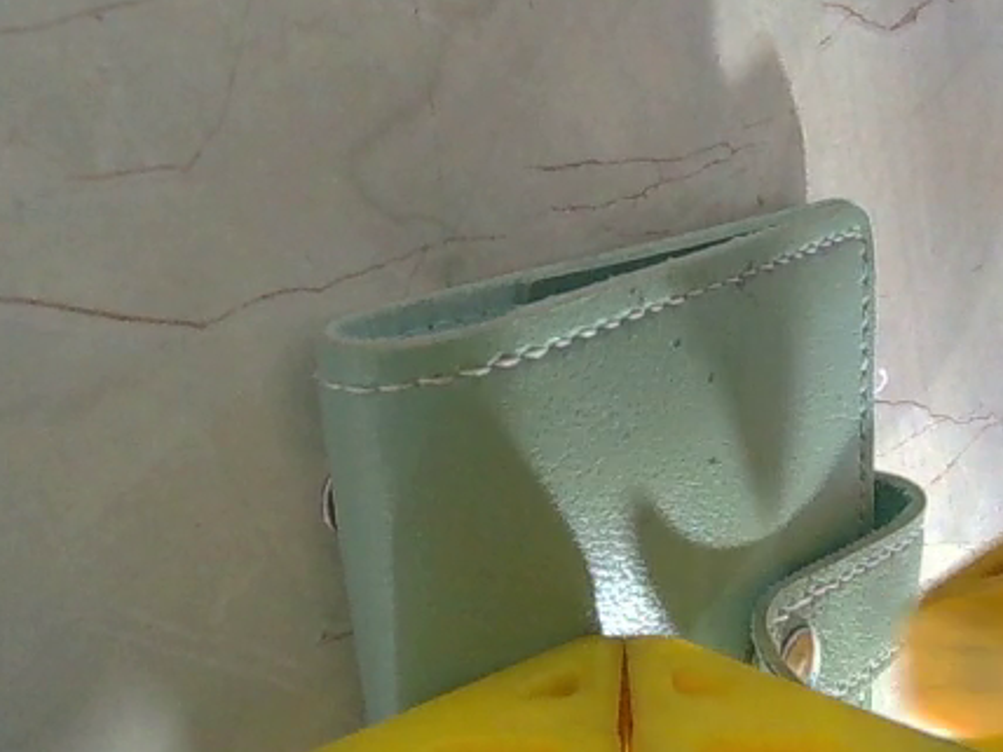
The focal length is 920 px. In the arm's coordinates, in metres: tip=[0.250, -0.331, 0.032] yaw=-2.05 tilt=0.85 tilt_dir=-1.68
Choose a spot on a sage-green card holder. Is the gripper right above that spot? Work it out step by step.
Sage-green card holder: pixel (619, 441)
Spot straight below the gripper: (529, 640)
Offset right in the image ≈ -0.003 m
Offset up in the image ≈ 0.027 m
Image right, in the arm's axes = (cos(yaw), sin(yaw)) = (cos(-2.05), sin(-2.05)) = (-0.461, -0.887)
Image up, in the arm's axes = (-sin(yaw), cos(yaw)) = (0.887, -0.461)
Move = offset right * image right + offset up * image up = -0.003 * (-0.461, -0.887) + 0.027 * (0.887, -0.461) = (0.025, -0.010) m
New position = tip + move = (0.250, -0.331) + (0.025, -0.010) = (0.275, -0.341) m
Distance to move = sqrt(0.025^2 + (-0.010)^2) = 0.027 m
Lined up (within 0.02 m)? 0.027 >= 0.02, so no
